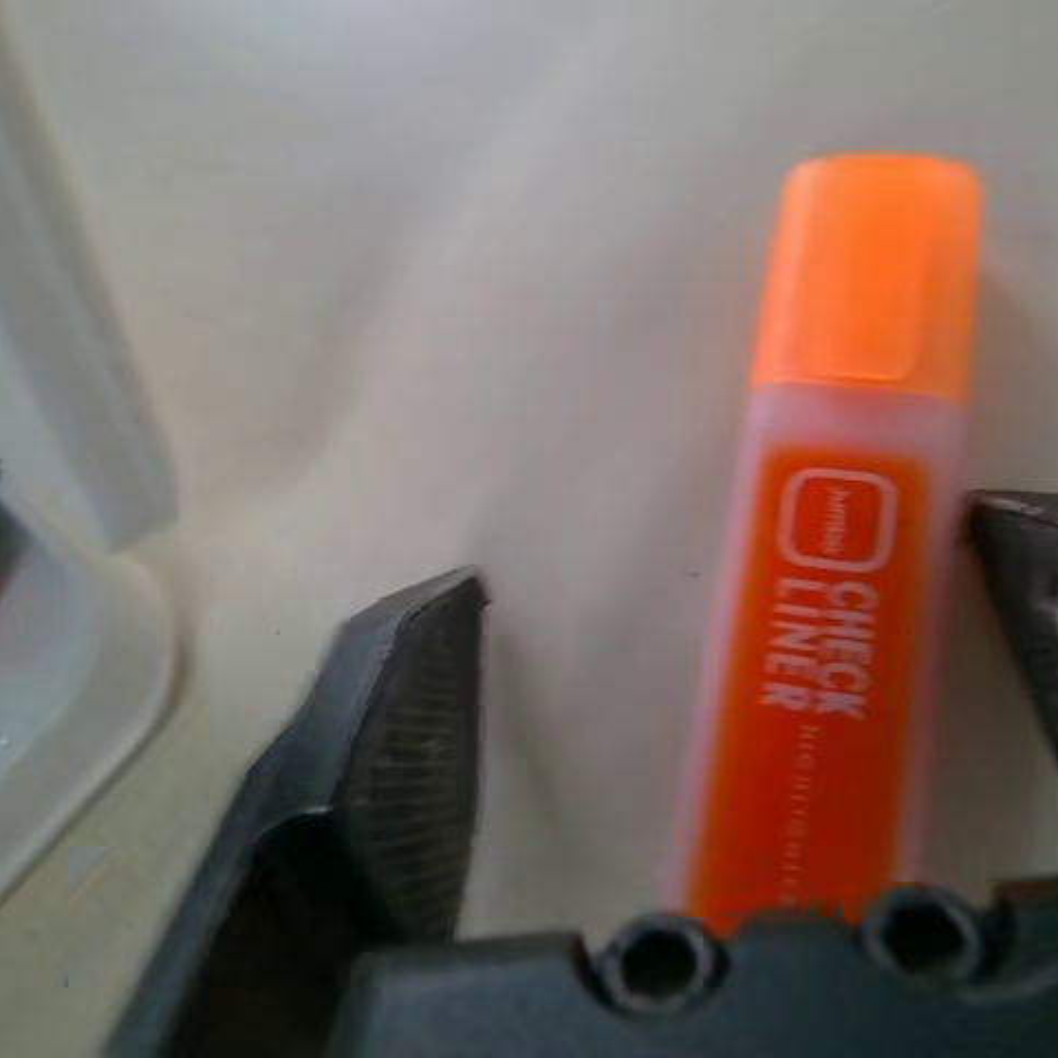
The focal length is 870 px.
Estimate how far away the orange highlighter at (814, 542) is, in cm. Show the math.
True span ~ 2.3 cm
Opposite edges: (730, 533), (949, 558)
Apparent span = sqrt((949 - 730)**2 + (558 - 533)**2) = 220 px
Depth = focal length * true span / apparent span = 870 * 2.3 / 220 = 9.1 cm
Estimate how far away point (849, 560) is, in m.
0.091
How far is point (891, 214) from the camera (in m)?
0.102
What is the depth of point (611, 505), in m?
0.112
